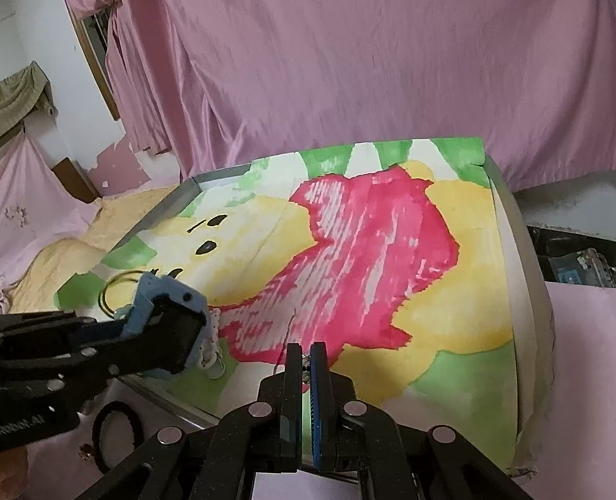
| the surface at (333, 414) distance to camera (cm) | 7.5 |
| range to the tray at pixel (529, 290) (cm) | 11.2 |
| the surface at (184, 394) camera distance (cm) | 14.3 |
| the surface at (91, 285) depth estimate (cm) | 23.2 |
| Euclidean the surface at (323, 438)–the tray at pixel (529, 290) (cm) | 12.0 |
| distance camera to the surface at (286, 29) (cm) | 65.7 |
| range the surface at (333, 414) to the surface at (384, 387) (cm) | 5.7 |
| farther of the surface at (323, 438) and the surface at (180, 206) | surface at (180, 206) |
